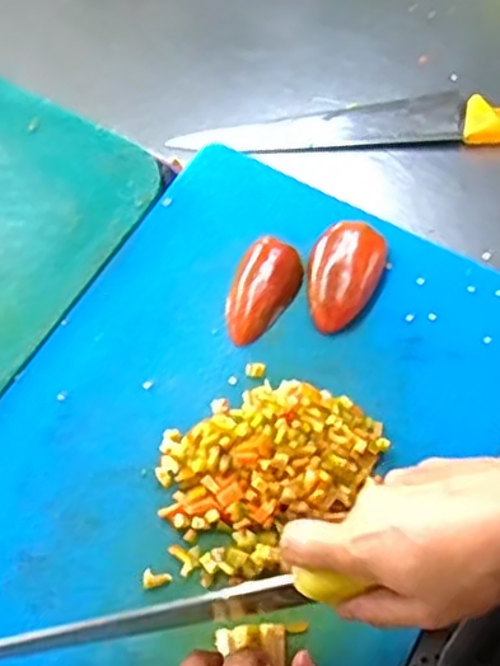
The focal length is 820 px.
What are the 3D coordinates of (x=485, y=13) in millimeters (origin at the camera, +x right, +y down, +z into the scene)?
(222, -301, 751)

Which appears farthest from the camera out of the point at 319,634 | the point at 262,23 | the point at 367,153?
the point at 262,23

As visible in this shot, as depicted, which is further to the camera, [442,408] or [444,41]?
[444,41]

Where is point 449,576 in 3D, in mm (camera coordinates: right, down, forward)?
(90, 109, 371)

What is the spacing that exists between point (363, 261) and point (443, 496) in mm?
219

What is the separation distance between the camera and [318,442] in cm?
51.6

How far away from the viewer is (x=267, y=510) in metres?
0.500

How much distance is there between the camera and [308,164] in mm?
648

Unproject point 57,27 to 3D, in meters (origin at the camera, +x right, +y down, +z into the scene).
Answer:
(-0.173, -0.277, 0.727)

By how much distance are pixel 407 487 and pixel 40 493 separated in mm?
244

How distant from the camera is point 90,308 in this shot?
576 mm

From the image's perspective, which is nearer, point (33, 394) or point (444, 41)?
point (33, 394)

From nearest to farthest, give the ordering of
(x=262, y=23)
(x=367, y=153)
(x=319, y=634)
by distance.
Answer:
(x=319, y=634) → (x=367, y=153) → (x=262, y=23)

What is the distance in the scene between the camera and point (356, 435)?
1.702 ft

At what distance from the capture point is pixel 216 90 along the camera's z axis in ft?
2.270

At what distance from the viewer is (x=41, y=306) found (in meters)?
0.573

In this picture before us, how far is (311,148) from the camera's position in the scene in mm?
657

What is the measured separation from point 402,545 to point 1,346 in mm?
315

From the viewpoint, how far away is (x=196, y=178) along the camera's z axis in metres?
0.621

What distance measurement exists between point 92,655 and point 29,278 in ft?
0.831

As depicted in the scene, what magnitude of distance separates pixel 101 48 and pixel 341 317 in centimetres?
34.8

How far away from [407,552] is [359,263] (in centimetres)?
23.4

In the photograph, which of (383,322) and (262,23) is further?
(262,23)
